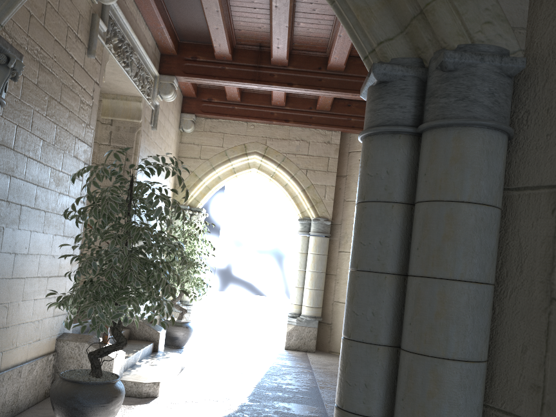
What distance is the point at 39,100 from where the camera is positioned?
3271 millimetres

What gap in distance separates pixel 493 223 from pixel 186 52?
16.3 ft

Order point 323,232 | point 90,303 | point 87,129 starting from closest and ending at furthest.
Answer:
1. point 90,303
2. point 87,129
3. point 323,232

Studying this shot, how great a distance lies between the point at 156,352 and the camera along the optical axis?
209 inches

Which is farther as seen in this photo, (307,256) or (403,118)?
(307,256)

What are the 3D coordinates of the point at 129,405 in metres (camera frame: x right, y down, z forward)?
(-1.00, 1.34, 3.77)

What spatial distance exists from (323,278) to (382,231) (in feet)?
18.7

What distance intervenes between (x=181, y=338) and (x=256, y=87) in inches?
114

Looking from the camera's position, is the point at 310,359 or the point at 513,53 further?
the point at 310,359

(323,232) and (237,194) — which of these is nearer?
(323,232)

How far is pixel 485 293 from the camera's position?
5.59 ft

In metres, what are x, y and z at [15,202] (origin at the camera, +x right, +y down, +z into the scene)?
(-1.43, -0.03, 3.07)

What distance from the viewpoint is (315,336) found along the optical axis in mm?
7371

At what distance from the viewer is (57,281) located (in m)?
3.77

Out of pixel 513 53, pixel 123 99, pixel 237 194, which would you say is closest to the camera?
pixel 513 53

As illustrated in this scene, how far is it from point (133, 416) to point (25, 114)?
1936 mm

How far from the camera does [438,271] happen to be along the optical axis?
1705 mm

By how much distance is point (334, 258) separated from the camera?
770 centimetres

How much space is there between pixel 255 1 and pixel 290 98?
2529 millimetres

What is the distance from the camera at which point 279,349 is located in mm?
7295

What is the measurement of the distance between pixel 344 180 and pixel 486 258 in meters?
6.11

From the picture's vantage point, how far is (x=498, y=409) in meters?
1.73

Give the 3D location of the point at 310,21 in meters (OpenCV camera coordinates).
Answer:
(0.30, -1.72, 5.40)
